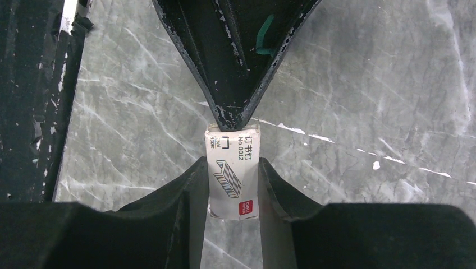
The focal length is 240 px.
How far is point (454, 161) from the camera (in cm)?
19.6
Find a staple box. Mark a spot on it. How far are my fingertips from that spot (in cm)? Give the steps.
Where the fingertips would meet: at (232, 164), depth ≈ 14.9 cm
Staple box: at (233, 179), depth ≈ 13.6 cm
Forward = object depth - fingertip depth = 13.6 - 14.9 = -1.3 cm
Right of the fingertips ≈ 0.1 cm
Down from the fingertips ≈ 0.7 cm
Total distance = √(forward² + right² + down²) = √((-1.3)² + 0.1² + 0.7²) = 1.5 cm
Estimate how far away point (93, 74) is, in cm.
19.6
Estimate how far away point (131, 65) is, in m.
0.19
